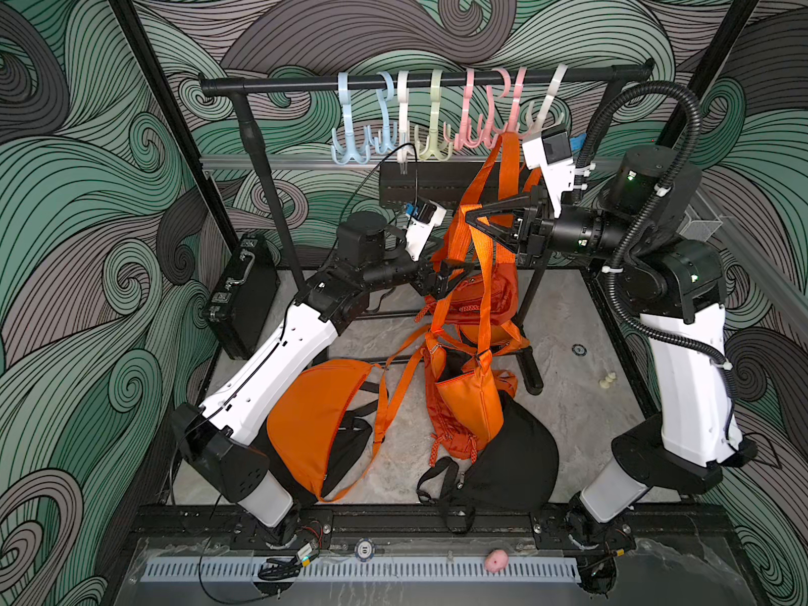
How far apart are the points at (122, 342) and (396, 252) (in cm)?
60.4
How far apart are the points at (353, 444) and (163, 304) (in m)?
0.556
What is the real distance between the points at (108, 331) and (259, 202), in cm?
54.1
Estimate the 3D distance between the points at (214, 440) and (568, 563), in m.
0.711
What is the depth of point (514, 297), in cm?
73.0
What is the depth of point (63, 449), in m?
0.613
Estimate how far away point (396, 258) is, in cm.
57.8
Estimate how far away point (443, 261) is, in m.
0.569
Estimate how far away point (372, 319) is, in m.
1.099
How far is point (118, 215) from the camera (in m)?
0.730
